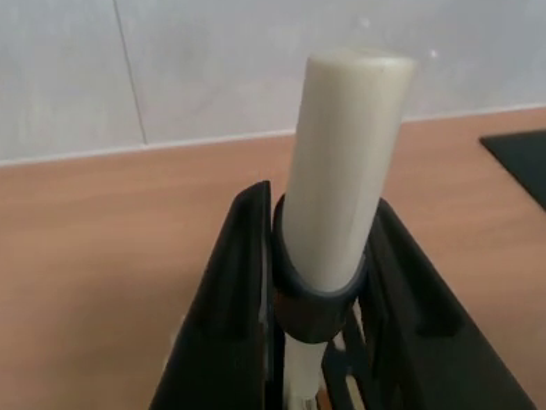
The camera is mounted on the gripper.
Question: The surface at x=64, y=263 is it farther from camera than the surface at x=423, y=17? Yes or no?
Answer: no

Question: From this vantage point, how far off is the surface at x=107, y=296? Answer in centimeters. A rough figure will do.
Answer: roughly 46 cm

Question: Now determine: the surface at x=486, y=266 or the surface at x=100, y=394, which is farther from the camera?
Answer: the surface at x=486, y=266

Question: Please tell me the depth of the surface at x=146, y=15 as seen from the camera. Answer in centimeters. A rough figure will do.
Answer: roughly 57 cm

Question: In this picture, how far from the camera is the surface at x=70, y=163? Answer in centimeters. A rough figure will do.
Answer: roughly 62 cm

